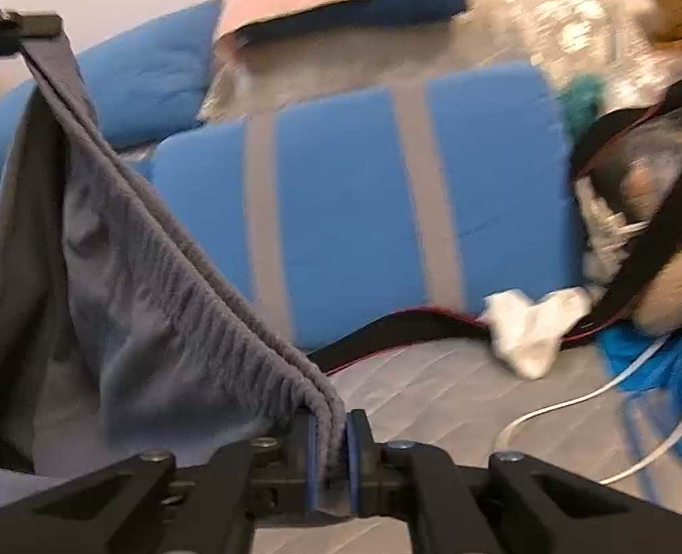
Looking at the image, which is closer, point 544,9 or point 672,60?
point 672,60

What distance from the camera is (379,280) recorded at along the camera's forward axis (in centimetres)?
61.0

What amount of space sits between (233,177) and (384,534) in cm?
49.6

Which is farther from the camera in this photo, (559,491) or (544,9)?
(544,9)

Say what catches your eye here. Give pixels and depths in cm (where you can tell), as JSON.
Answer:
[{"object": "grey quilted bed", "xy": [396, 376], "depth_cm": 52.1}, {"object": "grey ribbed-waistband stretchy shorts", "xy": [114, 260]}]

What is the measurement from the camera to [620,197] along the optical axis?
519mm

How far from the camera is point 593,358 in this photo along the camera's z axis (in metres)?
0.480

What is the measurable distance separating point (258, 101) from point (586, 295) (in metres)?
0.557

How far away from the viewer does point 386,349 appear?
568 mm

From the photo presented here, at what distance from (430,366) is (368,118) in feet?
1.055

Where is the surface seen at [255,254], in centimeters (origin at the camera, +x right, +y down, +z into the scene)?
(-11.1, -2.9, 64.8)

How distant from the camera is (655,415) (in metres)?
0.371

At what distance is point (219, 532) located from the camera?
0.062m

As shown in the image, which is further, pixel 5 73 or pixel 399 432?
pixel 5 73

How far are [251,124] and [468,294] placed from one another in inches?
14.80

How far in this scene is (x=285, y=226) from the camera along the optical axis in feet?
2.094

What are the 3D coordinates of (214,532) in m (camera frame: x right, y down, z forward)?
(-0.017, 0.035, 0.062)

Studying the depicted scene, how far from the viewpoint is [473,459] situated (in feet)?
1.260
